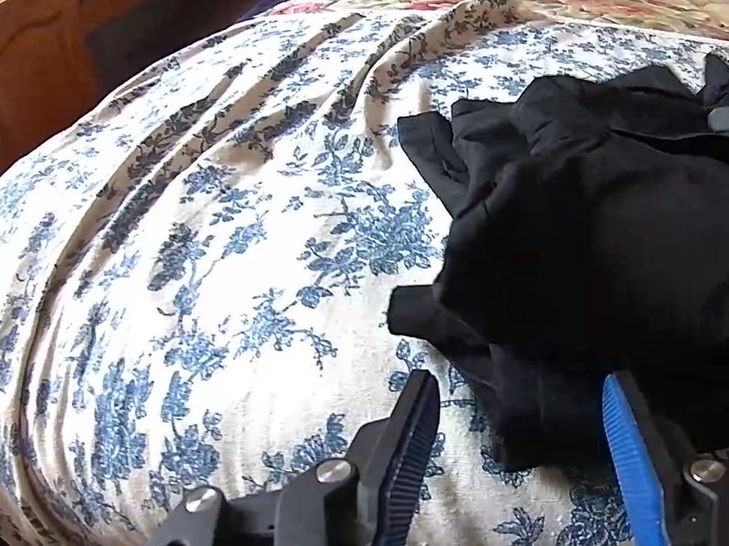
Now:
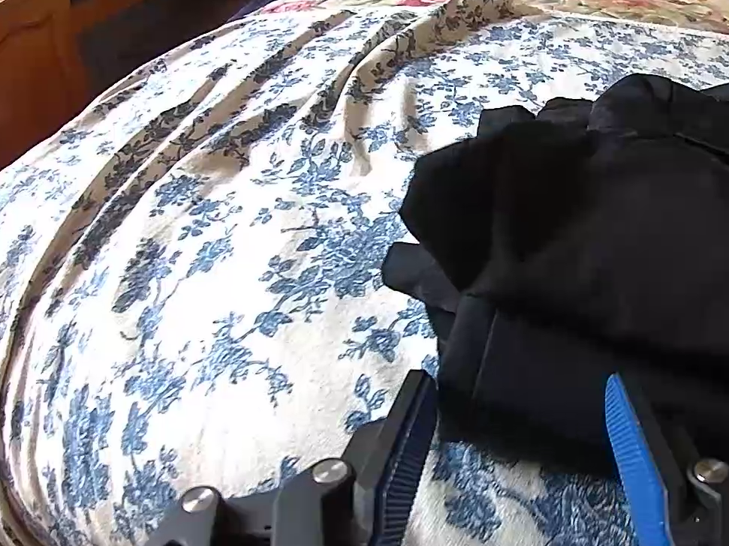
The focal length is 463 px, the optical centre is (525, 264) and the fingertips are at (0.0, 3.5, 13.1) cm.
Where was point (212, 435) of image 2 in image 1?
[258, 397]
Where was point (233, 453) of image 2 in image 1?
[280, 413]
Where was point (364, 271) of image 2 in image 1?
[395, 252]
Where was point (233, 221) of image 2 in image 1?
[264, 208]
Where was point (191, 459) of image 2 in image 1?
[236, 421]
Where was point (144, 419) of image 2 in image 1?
[186, 387]
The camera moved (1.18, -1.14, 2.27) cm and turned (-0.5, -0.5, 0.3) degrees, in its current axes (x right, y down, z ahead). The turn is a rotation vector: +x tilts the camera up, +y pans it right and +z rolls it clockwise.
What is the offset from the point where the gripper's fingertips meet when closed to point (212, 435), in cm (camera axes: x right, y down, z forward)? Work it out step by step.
Match in image 1: (258, 397)
Lens distortion: too large to triangulate
Depth by eye ≈ 13.3 cm
Right of the camera ≈ -11.5 cm
Down from the camera ≈ 6.3 cm
Offset = (right, down, depth) - fingertips = (-11.5, 6.3, 13.3) - (0.0, 3.5, 13.1) = (-11.5, 2.8, 0.2) cm
If I closed now, would that point be between the fingertips? no
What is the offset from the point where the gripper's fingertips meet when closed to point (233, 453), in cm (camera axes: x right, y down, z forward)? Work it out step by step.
Match in image 1: (280, 413)
Lens distortion: too large to triangulate
Depth by eye ≈ 13.0 cm
Right of the camera ≈ -10.4 cm
Down from the camera ≈ 6.7 cm
Offset = (right, down, depth) - fingertips = (-10.4, 6.7, 13.0) - (0.0, 3.5, 13.1) = (-10.4, 3.2, -0.1) cm
If I closed now, would that point be between the fingertips? no
